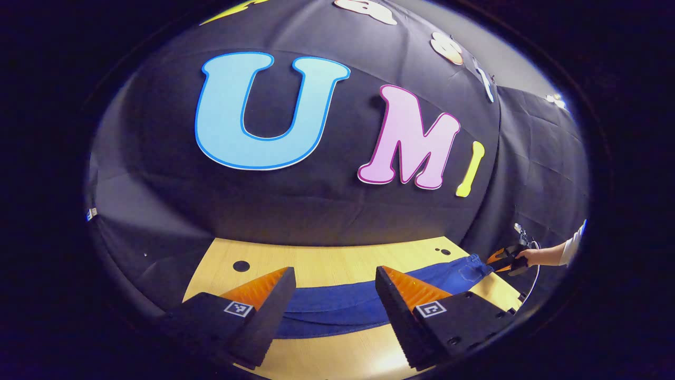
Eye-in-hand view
Query: For this image, is the camera closer to point (357,290) or not, when compared with point (393,277)? Return a boolean.
Result: False
Query: Distance of point (268,285) from the lens? Answer in meters. Number only.
Result: 0.102
Query: Please determine how far apart point (393,277) and point (357,290) are. Answer in meters. Number only.
Result: 0.372
Query: How long would a straight line from point (268,285) to point (239,197) be? Answer in meters. Number only.
Result: 0.348
